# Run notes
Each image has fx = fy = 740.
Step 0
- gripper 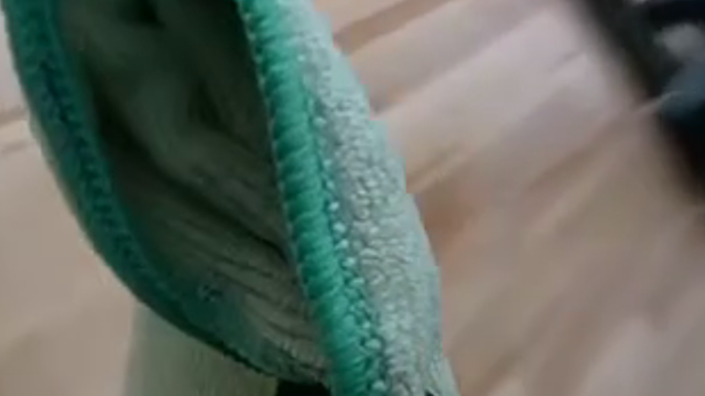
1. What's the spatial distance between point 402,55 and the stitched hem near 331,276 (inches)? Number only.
16.7
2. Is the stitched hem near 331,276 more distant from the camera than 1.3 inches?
yes
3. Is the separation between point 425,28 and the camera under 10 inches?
no
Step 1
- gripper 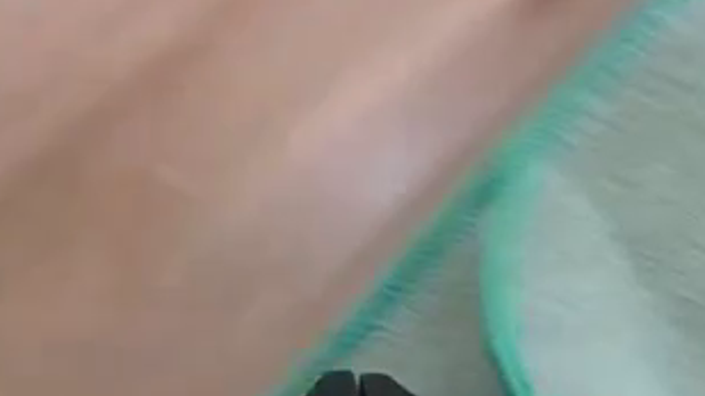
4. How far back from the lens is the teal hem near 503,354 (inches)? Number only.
5.2
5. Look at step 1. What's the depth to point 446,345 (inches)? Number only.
5.2
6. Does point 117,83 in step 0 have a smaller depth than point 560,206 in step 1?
yes
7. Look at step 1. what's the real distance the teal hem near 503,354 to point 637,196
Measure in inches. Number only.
1.6
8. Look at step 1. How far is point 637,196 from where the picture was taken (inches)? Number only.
5.7
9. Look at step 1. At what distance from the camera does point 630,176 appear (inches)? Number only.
5.7
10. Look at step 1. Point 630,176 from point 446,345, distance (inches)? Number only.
1.9
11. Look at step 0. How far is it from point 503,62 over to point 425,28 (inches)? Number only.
2.9
